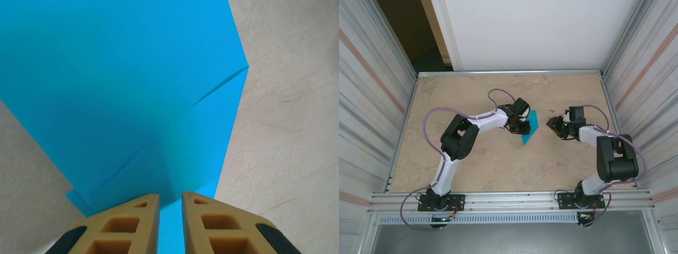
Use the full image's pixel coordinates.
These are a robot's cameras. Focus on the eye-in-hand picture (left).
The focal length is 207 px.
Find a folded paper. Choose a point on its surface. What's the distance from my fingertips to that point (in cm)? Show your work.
Where the fingertips would meet: pixel (168, 201), depth ≈ 9.4 cm
Folded paper: pixel (132, 79), depth ≈ 8.1 cm
Ahead = object depth − fingertip depth = 8.1 − 9.4 = -1.3 cm
Right of the fingertips ≈ -1.4 cm
Down from the fingertips ≈ -5.2 cm
Distance = √(ahead² + right² + down²) = √((-1.3)² + (-1.4)² + (-5.2)²) = 5.5 cm
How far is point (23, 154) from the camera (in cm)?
7.3
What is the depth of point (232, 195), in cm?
11.8
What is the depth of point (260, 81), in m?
0.111
